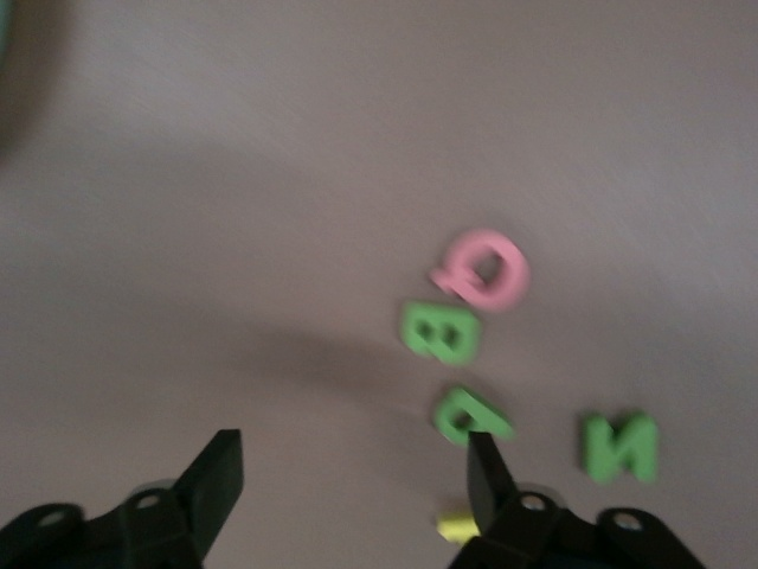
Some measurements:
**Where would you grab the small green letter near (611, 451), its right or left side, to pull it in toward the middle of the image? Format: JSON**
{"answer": "left"}

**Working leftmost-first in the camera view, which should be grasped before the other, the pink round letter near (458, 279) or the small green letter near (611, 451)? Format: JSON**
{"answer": "the pink round letter"}

